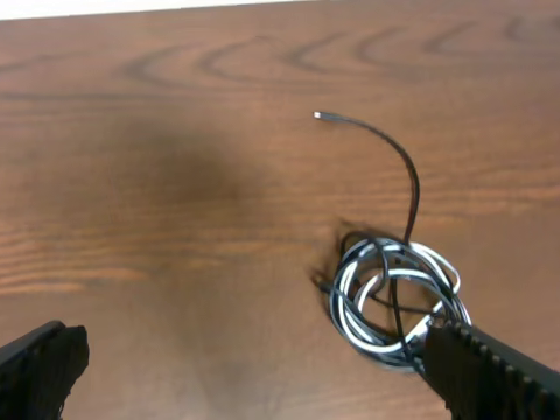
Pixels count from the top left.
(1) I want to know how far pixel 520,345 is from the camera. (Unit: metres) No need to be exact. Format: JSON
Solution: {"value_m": 0.39}
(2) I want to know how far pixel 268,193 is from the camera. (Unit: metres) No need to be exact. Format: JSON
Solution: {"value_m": 0.41}
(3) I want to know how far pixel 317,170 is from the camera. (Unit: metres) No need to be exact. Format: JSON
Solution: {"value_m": 0.43}
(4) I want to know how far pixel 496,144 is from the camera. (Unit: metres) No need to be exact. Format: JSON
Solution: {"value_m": 0.48}
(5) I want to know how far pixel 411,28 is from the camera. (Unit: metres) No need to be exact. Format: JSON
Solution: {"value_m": 0.54}
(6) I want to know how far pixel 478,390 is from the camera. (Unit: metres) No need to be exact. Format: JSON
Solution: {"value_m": 0.08}
